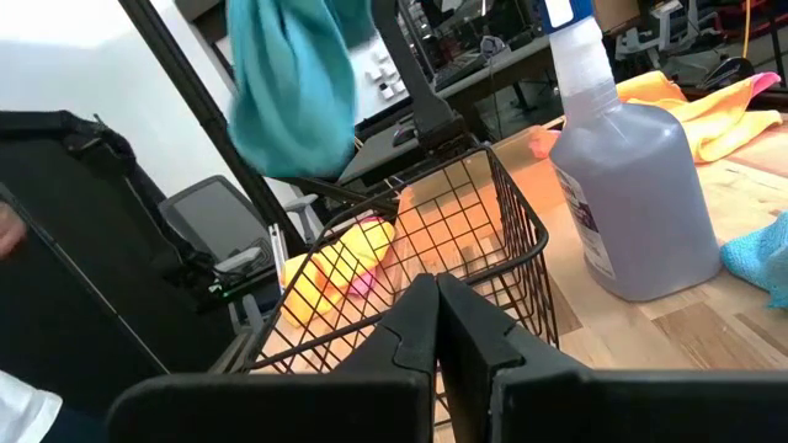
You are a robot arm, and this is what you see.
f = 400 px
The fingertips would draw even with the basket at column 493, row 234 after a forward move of 40.1 centimetres.
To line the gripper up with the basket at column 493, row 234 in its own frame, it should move 11.3 centimetres right and 14.7 centimetres down.
